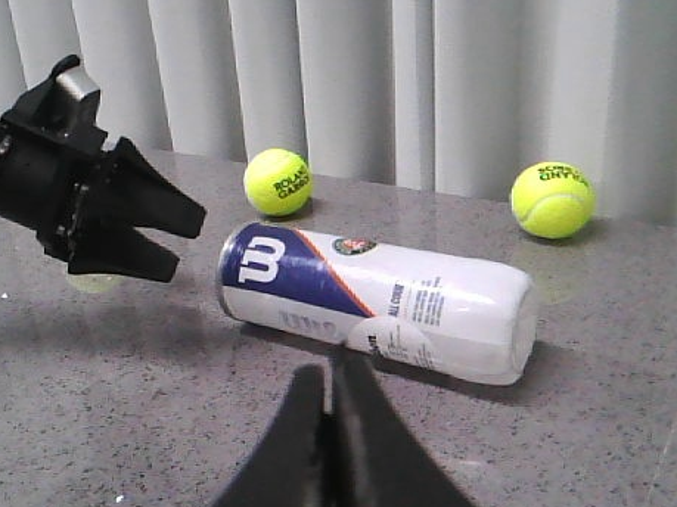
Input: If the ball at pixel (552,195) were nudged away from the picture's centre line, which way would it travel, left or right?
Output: Right
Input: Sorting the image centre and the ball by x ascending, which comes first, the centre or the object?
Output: The centre
